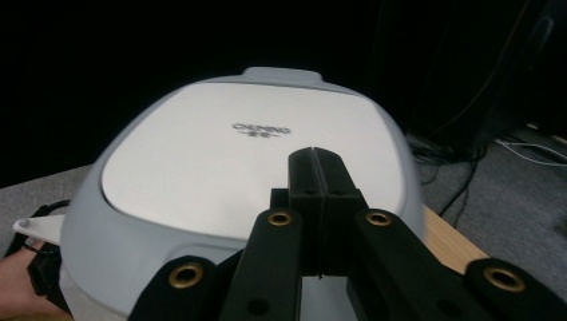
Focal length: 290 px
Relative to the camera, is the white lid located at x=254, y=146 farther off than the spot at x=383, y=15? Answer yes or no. no
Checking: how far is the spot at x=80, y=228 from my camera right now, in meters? 0.134 m
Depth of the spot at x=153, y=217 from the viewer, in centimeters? 13.5 cm
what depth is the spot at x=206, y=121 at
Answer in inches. 7.8 in
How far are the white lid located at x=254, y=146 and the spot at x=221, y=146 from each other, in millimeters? 20 mm
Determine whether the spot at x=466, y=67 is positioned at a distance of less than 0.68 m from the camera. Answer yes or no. no
